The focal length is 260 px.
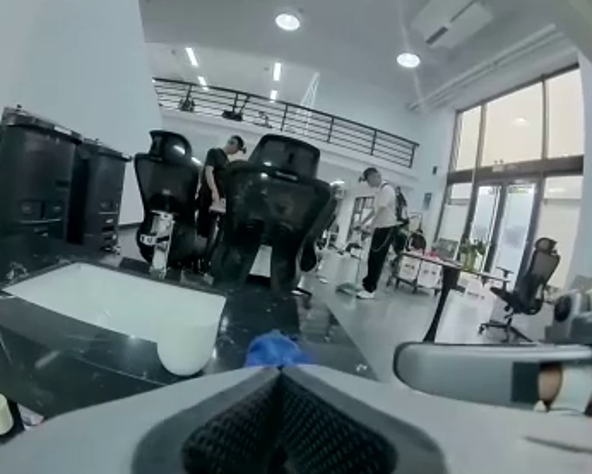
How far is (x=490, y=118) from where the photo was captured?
188.01 inches

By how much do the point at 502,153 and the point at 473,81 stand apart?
170.2 cm

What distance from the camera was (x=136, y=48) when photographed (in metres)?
2.482

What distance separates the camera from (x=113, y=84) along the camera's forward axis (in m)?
2.223

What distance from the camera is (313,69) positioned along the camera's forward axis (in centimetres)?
543.3

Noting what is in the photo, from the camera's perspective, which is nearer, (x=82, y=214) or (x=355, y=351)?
(x=355, y=351)

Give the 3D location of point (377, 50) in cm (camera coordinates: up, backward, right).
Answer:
(425.1, -507.3, 188.9)

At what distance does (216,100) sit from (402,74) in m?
4.565

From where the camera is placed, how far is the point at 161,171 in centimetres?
134.9

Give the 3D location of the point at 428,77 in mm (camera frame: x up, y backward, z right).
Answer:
(3927, -5479, 3298)

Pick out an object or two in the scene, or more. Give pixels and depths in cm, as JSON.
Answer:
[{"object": "mug", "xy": [185, 355], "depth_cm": 28.3}]

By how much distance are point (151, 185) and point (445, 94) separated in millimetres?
6707

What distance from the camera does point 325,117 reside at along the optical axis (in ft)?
19.312

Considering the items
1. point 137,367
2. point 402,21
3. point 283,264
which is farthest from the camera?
point 402,21

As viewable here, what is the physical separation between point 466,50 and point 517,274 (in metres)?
4.599

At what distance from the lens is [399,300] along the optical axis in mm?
3591

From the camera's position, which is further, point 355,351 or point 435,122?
point 435,122

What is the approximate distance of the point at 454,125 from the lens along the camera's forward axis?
18.863 feet
